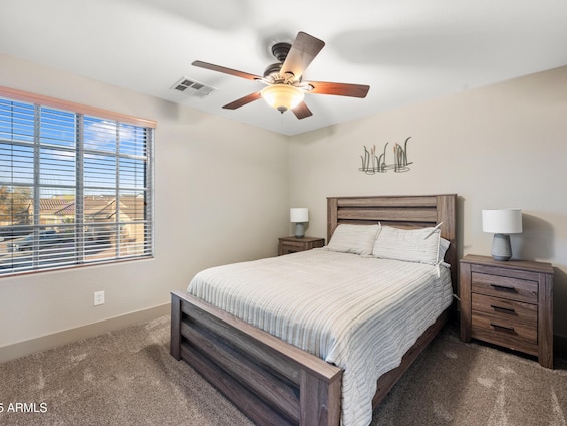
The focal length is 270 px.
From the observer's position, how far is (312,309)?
4.85ft

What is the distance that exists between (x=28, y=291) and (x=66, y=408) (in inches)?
46.6

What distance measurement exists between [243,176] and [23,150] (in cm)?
223

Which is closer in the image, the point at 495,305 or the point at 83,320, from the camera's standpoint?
the point at 495,305

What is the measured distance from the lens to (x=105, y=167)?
9.33 ft

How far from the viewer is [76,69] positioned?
252cm

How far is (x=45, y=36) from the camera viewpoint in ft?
6.80

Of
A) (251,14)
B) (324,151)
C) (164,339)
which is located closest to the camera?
(251,14)

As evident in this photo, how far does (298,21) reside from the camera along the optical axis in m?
1.80

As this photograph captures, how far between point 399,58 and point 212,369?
2.78 m

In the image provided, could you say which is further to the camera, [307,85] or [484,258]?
[484,258]

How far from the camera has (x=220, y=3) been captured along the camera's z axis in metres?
1.68

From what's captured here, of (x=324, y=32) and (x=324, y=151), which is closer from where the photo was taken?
(x=324, y=32)

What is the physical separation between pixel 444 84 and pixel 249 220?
2888 mm

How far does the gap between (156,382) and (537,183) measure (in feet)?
11.7

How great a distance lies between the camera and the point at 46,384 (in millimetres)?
1959

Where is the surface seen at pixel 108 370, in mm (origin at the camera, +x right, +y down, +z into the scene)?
(-1311, 1186, 2110)

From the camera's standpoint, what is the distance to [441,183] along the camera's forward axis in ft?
9.64

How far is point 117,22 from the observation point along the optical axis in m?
1.89

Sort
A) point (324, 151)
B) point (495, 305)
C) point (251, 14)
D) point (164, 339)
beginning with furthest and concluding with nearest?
point (324, 151) → point (164, 339) → point (495, 305) → point (251, 14)

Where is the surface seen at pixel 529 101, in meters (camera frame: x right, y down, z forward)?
(2.29, -1.03, 2.39)

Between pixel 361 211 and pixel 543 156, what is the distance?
184 cm

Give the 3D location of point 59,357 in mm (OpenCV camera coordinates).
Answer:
(-1817, 1175, 2301)
